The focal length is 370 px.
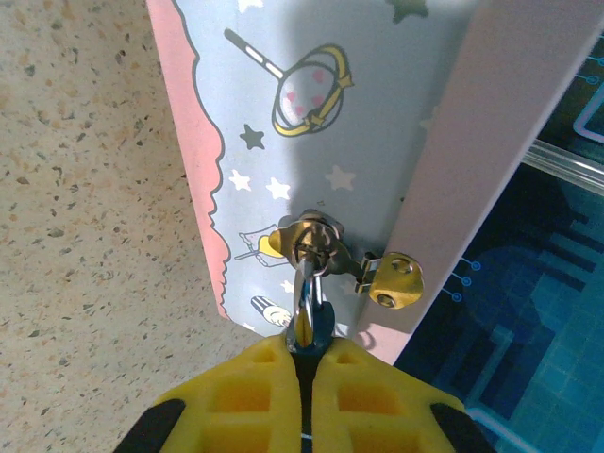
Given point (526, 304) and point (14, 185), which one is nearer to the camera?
point (14, 185)

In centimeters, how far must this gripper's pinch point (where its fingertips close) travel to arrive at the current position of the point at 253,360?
2.0

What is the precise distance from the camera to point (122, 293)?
0.487ft

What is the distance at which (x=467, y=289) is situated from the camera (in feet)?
2.282

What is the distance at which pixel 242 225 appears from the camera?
10.4cm

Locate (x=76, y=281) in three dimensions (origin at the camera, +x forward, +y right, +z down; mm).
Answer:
(127, -78, 19)

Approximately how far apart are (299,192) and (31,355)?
0.116 m

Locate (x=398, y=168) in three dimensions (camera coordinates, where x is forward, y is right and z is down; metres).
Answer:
(0.068, 0.018, -0.011)

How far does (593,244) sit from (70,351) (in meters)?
0.825

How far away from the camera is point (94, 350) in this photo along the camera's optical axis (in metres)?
0.152

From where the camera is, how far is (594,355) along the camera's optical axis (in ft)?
2.004

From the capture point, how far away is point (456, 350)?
66.0 centimetres

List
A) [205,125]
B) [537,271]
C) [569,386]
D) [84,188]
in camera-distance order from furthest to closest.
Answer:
[537,271]
[569,386]
[84,188]
[205,125]

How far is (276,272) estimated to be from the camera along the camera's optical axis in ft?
0.369

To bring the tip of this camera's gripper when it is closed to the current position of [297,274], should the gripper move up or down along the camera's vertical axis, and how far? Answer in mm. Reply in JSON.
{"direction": "up", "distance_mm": 23}

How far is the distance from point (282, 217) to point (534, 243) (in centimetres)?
75.6

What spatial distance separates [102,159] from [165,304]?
8.7 centimetres

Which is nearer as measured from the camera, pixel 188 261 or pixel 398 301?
pixel 398 301

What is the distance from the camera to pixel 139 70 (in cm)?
10.7

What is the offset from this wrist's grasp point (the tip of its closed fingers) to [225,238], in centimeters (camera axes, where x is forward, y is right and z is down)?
(1.9, -2.5, -3.0)

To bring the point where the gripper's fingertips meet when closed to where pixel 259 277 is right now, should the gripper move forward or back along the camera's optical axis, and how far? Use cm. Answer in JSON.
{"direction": "forward", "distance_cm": 2.6}

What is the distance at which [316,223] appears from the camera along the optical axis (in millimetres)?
85

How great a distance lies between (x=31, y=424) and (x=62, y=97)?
0.427 feet

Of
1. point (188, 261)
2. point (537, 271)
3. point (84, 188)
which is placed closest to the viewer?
point (84, 188)

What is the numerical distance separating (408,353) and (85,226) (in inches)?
26.07

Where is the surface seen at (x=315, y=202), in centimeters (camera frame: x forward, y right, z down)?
(8.4, 0.3, -0.5)
